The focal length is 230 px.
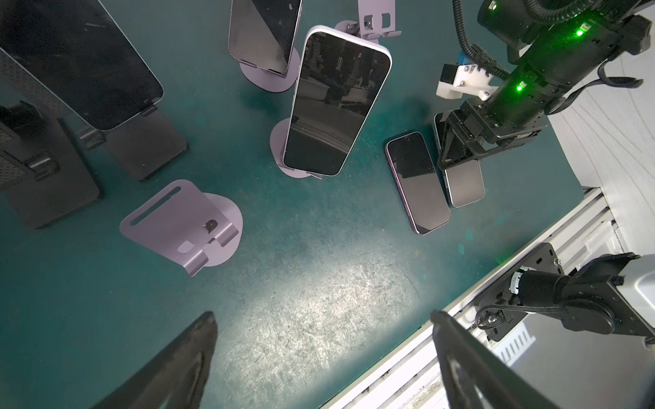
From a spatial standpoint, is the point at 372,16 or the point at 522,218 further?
the point at 522,218

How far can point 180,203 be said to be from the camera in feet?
0.621

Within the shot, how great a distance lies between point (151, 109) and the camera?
23.1cm

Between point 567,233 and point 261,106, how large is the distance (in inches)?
23.82

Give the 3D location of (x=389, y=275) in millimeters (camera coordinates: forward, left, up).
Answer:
(339, -98, -109)

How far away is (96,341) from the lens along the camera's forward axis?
243mm

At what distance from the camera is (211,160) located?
0.968ft

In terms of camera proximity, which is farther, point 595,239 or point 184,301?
point 595,239

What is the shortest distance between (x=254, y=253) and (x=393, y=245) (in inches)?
7.92

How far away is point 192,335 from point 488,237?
17.99 inches

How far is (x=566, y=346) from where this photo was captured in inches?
15.92

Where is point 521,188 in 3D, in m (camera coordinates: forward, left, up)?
(0.428, -0.372, 0.014)

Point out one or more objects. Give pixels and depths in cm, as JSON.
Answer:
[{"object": "pale-edged phone", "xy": [337, 102], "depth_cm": 20.9}, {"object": "dark phone", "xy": [263, 31], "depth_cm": 25.8}]

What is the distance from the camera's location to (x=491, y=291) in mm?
371

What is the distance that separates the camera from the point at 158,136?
27.5cm

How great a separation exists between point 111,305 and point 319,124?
0.290 meters

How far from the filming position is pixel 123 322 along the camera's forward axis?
251 millimetres
